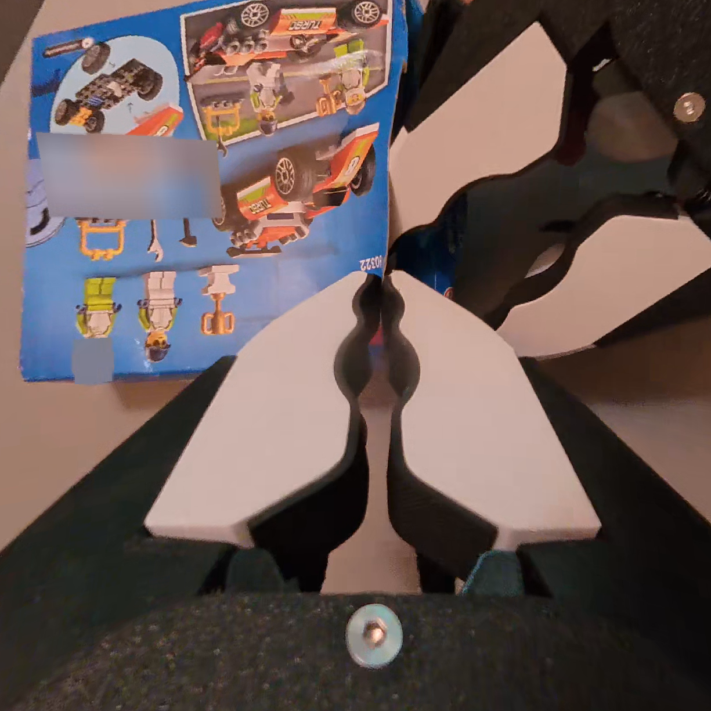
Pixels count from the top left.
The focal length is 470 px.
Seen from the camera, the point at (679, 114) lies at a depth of 9.2 centimetres.
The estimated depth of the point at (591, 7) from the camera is 9.2 centimetres.
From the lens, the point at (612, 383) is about 19.4 centimetres away.
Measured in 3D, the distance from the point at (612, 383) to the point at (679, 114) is 12.7 centimetres.
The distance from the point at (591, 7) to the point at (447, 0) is 4.5 centimetres.
